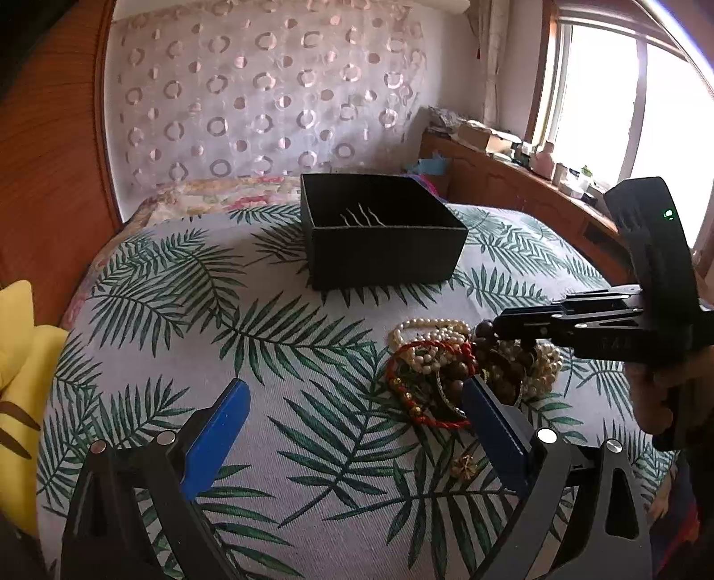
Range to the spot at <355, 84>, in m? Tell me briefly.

I'd estimate 1.508 m.

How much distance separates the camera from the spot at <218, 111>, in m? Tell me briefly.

1.344 m from the camera.

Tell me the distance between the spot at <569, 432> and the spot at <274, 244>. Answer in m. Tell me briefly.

They're about 0.306 m apart.

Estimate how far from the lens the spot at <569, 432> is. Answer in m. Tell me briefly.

It's 0.136 m away.

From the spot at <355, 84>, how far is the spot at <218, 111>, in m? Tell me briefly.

They're about 0.982 m apart.

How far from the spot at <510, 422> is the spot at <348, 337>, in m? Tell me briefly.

About 0.126 m apart.

